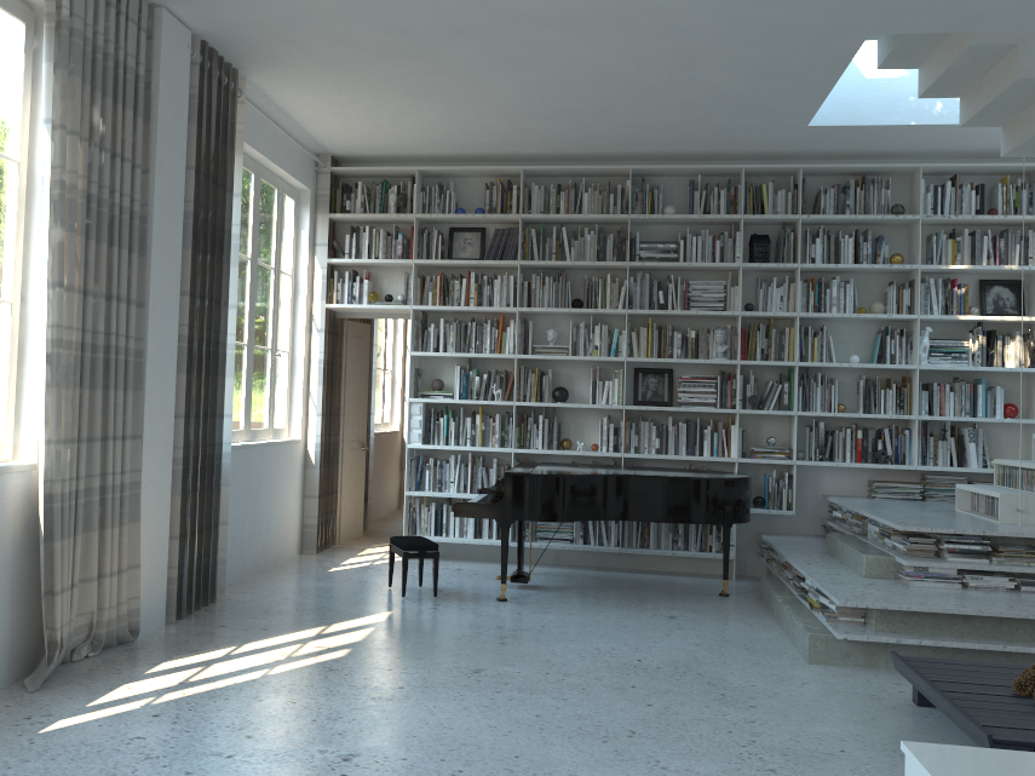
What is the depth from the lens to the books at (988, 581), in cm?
586.3
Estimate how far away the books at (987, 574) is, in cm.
586.9
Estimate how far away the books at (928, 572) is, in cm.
591.3
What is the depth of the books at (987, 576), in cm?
587.4
